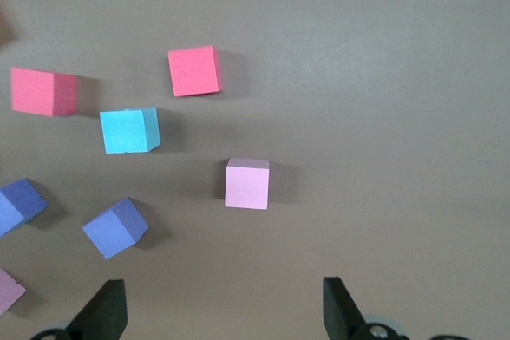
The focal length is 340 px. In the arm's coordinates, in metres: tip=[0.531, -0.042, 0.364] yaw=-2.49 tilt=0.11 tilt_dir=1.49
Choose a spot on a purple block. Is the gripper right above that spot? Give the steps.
Purple block: at (246, 174)
Going straight down, the gripper lands at: (256, 152)
Gap right in the picture ≈ -0.011 m
Gap up in the picture ≈ -0.021 m
Picture right, in the arm's axes = (cos(yaw), sin(yaw)) = (cos(-2.49), sin(-2.49)) = (-0.795, -0.606)
Picture up, in the arm's axes = (-sin(yaw), cos(yaw)) = (0.606, -0.795)
Move = gap right · picture right + gap up · picture up = -0.011 · (-0.795, -0.606) + (-0.021) · (0.606, -0.795) = (-0.004, 0.023) m
New position = tip + move = (0.531, -0.042) + (-0.004, 0.023) = (0.527, -0.019) m
Distance to move = √((-0.004)² + 0.023²) = 0.023 m
Lined up (within 0.02 m)? 0.023 ≥ 0.02, so no
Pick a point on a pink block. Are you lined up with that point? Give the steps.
Pink block: at (196, 73)
Going straight down, the gripper lands at: (256, 152)
Gap right in the picture ≈ -0.076 m
Gap up in the picture ≈ 0.117 m
Picture right, in the arm's axes = (cos(yaw), sin(yaw)) = (cos(-2.49), sin(-2.49)) = (-0.795, -0.606)
Picture up, in the arm's axes = (-sin(yaw), cos(yaw)) = (0.606, -0.795)
Move = gap right · picture right + gap up · picture up = -0.076 · (-0.795, -0.606) + 0.117 · (0.606, -0.795) = (0.131, -0.047) m
New position = tip + move = (0.531, -0.042) + (0.131, -0.047) = (0.662, -0.089) m
Distance to move = √(0.131² + (-0.047)²) = 0.139 m
Lined up (within 0.02 m)? 0.139 ≥ 0.02, so no
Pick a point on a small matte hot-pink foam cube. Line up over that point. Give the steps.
Small matte hot-pink foam cube: at (48, 94)
Going straight down, the gripper lands at: (256, 152)
Gap right in the picture ≈ -0.286 m
Gap up in the picture ≈ 0.094 m
Picture right, in the arm's axes = (cos(yaw), sin(yaw)) = (cos(-2.49), sin(-2.49)) = (-0.795, -0.606)
Picture up, in the arm's axes = (-sin(yaw), cos(yaw)) = (0.606, -0.795)
Move = gap right · picture right + gap up · picture up = -0.286 · (-0.795, -0.606) + 0.094 · (0.606, -0.795) = (0.284, 0.099) m
New position = tip + move = (0.531, -0.042) + (0.284, 0.099) = (0.815, 0.057) m
Distance to move = √(0.284² + 0.099²) = 0.301 m
Lined up before moving (within 0.02 m)? 0.301 ≥ 0.02, so no
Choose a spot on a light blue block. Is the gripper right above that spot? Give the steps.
Light blue block: at (130, 129)
Going straight down, the gripper lands at: (256, 152)
Gap right in the picture ≈ -0.172 m
Gap up in the picture ≈ 0.043 m
Picture right, in the arm's axes = (cos(yaw), sin(yaw)) = (cos(-2.49), sin(-2.49)) = (-0.795, -0.606)
Picture up, in the arm's axes = (-sin(yaw), cos(yaw)) = (0.606, -0.795)
Move = gap right · picture right + gap up · picture up = -0.172 · (-0.795, -0.606) + 0.043 · (0.606, -0.795) = (0.163, 0.070) m
New position = tip + move = (0.531, -0.042) + (0.163, 0.070) = (0.694, 0.028) m
Distance to move = √(0.163² + 0.070²) = 0.177 m
Lined up (within 0.02 m)? 0.177 ≥ 0.02, so no
